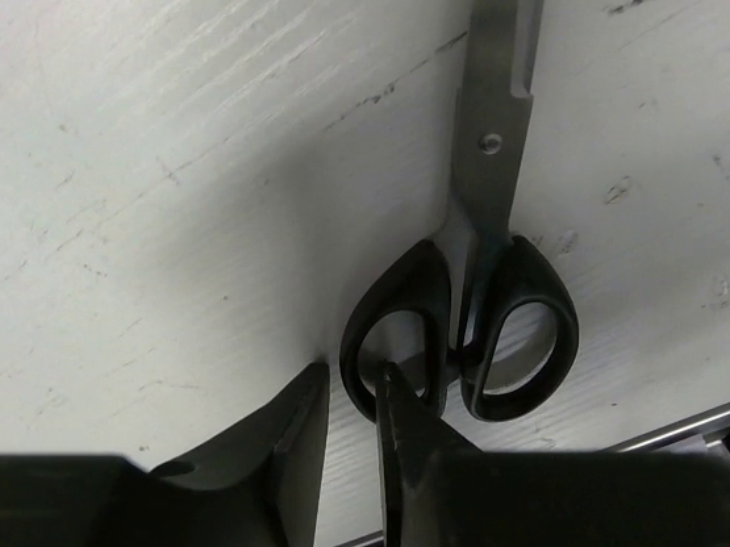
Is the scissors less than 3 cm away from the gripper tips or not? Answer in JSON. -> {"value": false}
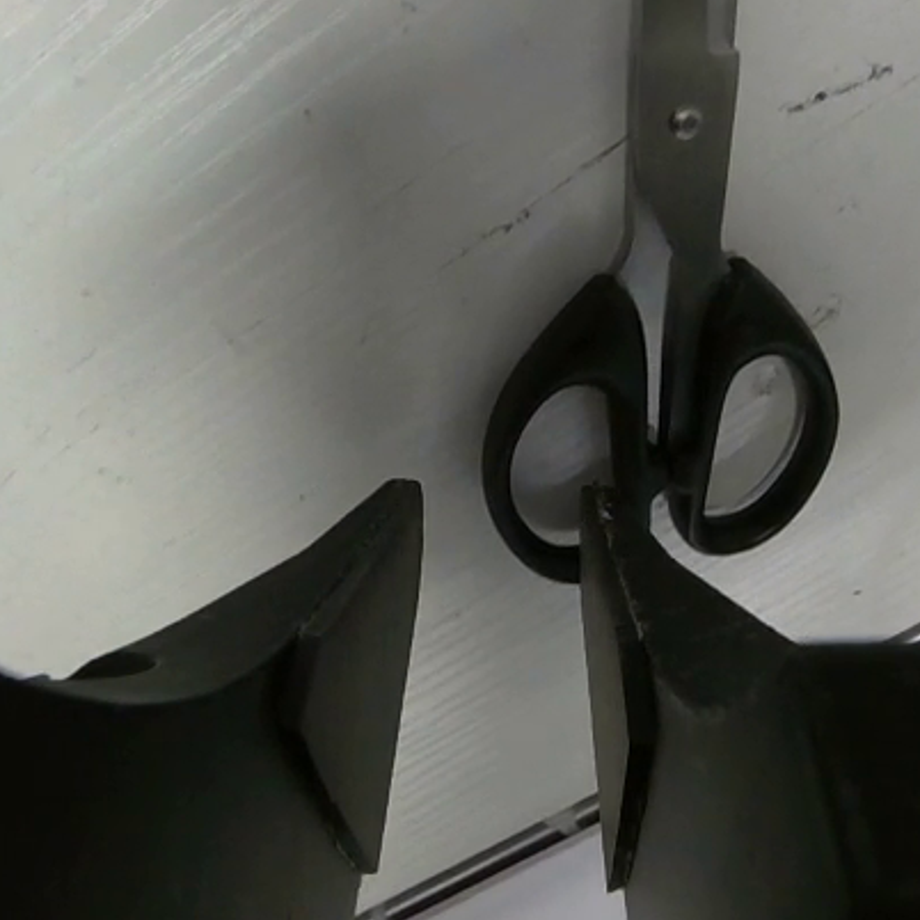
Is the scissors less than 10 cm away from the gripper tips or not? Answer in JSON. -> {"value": true}
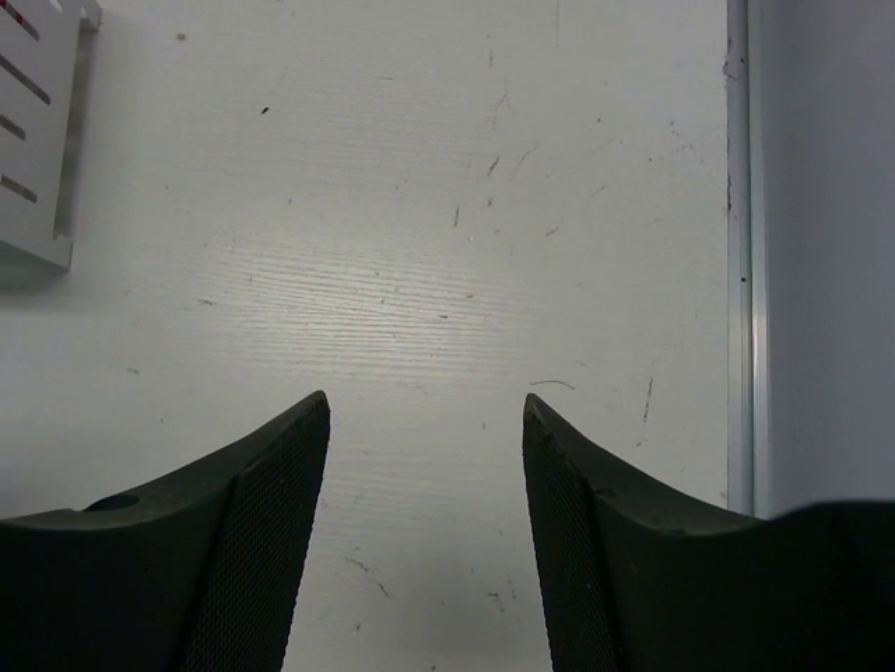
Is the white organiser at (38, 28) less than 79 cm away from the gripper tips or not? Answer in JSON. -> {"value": true}
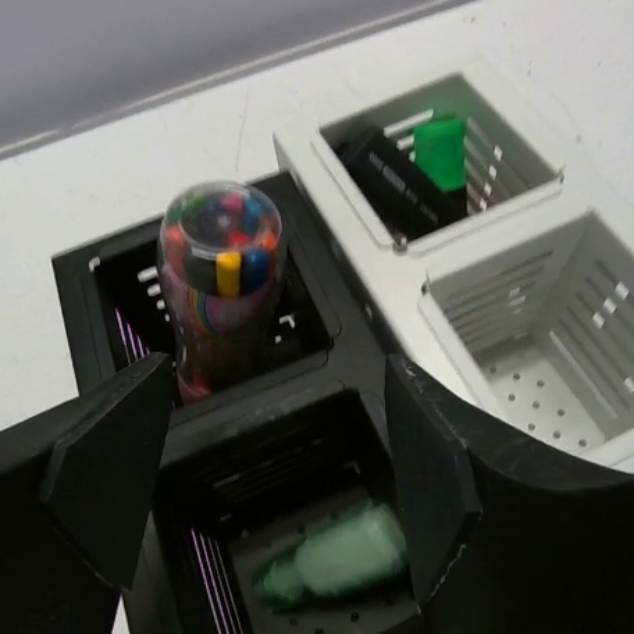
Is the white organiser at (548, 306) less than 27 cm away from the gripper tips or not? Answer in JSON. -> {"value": true}
